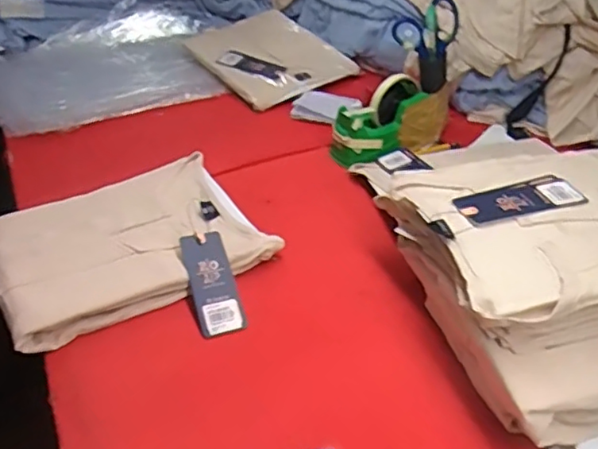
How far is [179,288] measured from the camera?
63.2 centimetres

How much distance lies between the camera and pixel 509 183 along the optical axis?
0.605m

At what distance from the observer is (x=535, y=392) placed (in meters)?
0.474

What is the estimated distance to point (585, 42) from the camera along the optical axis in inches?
33.41

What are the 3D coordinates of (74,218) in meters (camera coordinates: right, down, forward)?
(-0.262, -0.007, 0.702)

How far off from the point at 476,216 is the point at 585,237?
95 millimetres

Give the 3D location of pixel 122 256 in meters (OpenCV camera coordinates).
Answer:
(-0.191, 0.034, 0.650)

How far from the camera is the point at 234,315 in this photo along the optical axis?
62.0cm

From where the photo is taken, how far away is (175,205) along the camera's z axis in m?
0.729

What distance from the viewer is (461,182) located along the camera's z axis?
610 millimetres

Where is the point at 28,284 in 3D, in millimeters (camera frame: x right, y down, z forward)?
(-273, 61, 608)

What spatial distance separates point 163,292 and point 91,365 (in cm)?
10.0

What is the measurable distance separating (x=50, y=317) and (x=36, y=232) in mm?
132

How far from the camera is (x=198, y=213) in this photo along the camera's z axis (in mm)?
720

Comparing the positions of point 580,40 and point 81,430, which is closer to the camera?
point 81,430

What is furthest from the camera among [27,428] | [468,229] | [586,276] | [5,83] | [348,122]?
[27,428]

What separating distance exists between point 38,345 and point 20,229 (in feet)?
0.535

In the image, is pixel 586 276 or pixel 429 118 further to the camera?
pixel 429 118

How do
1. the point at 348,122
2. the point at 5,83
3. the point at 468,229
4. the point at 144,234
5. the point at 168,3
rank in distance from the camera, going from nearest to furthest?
the point at 468,229
the point at 144,234
the point at 348,122
the point at 5,83
the point at 168,3

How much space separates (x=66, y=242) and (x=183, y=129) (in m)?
0.308

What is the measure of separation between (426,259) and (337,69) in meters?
0.535

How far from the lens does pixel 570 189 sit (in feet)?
1.934

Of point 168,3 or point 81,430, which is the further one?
point 168,3
